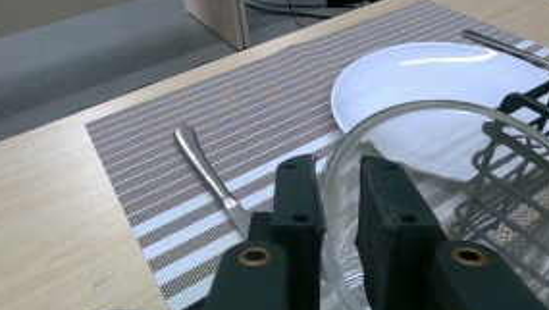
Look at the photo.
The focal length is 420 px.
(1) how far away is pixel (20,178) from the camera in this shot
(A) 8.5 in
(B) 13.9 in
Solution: B
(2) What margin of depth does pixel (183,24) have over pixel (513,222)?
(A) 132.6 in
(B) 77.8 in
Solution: B
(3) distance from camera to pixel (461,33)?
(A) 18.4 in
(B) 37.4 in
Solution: A
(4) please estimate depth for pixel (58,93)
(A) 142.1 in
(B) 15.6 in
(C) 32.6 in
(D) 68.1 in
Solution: D
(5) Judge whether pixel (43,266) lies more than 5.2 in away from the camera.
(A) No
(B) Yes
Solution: B
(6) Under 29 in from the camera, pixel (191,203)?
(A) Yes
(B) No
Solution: A
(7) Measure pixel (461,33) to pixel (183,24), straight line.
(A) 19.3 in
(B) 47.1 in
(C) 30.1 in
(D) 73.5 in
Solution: D
